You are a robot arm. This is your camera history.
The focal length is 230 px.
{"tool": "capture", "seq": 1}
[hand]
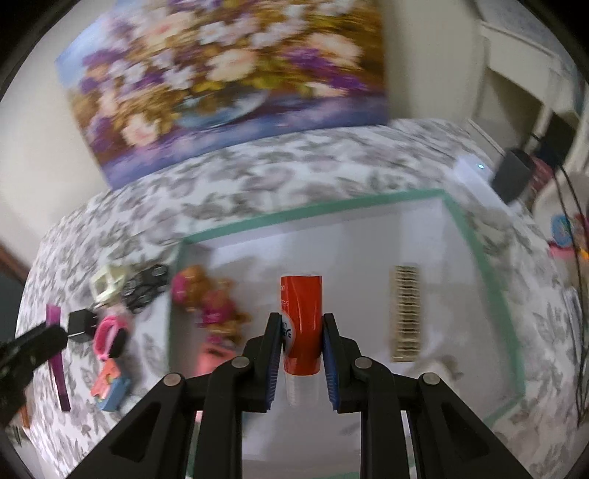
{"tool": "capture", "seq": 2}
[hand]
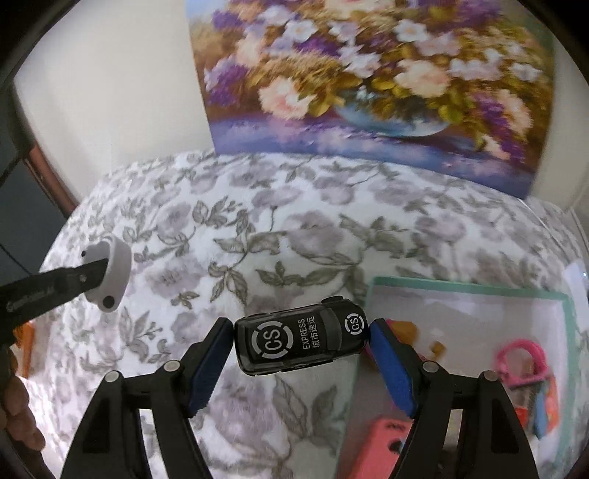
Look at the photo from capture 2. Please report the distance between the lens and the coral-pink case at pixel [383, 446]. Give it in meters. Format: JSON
{"value_m": 0.113}
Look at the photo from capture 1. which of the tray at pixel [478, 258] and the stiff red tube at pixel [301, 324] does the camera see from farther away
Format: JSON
{"value": "tray"}
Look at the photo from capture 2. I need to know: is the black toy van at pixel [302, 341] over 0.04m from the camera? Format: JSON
{"value": true}
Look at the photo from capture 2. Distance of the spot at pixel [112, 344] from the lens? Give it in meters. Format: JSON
{"value_m": 0.198}
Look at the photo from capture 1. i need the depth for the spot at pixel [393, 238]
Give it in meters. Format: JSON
{"value_m": 0.214}
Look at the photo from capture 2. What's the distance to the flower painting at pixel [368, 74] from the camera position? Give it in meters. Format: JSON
{"value_m": 0.217}
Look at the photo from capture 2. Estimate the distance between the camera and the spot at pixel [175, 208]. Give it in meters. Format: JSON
{"value_m": 0.313}
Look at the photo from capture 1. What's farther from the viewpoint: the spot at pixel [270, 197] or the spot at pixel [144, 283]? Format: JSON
{"value": "spot at pixel [270, 197]"}
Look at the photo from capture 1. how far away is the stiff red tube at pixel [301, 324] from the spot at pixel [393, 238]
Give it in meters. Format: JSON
{"value_m": 0.153}
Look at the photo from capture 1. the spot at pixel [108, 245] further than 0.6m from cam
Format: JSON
{"value": false}
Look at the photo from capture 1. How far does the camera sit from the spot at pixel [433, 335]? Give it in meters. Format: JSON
{"value_m": 0.162}
